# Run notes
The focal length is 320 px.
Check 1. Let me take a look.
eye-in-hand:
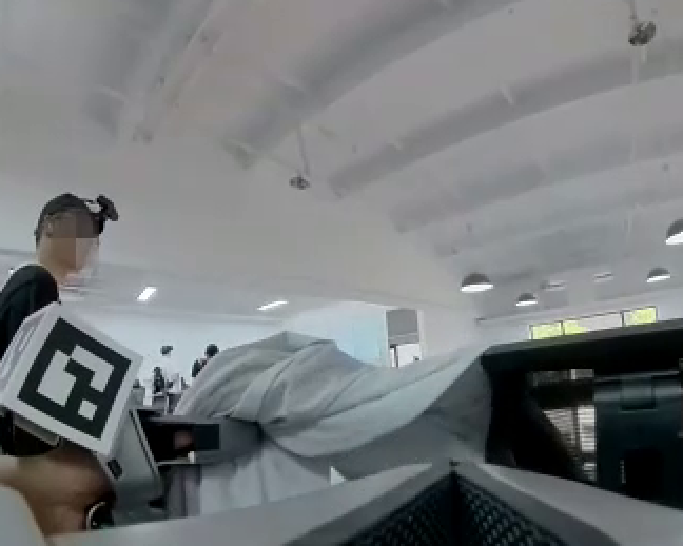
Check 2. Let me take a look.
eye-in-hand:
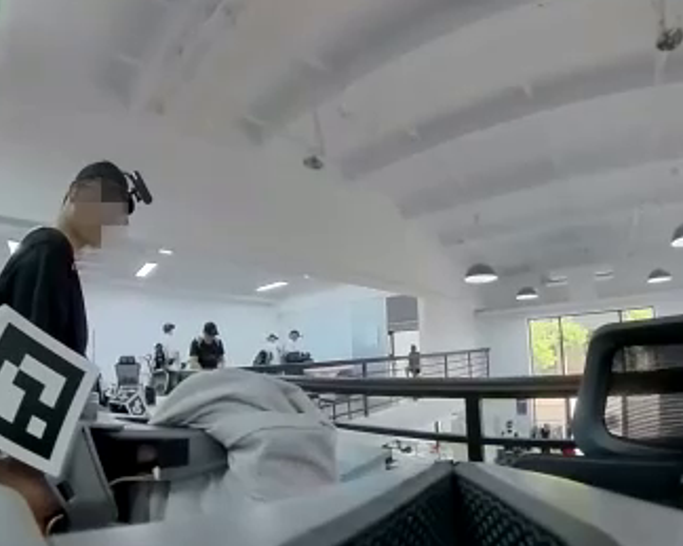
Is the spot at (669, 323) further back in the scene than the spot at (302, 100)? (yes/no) No.
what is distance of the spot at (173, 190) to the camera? About 3.8 m.
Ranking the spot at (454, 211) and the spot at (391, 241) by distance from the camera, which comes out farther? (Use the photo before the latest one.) The spot at (391, 241).
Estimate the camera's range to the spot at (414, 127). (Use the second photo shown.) About 3.5 m.
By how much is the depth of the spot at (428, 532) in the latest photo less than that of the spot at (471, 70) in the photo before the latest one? 2.5 m.
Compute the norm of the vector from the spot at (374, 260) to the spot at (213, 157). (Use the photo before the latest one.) About 2.8 m.
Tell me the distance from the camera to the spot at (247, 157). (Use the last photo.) About 4.1 m.
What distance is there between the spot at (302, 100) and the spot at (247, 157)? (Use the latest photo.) About 1.2 m.
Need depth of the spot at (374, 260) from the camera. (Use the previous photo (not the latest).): About 5.4 m.
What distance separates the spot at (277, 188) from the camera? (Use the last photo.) About 4.4 m.
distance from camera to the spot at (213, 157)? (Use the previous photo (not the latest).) About 3.9 m.
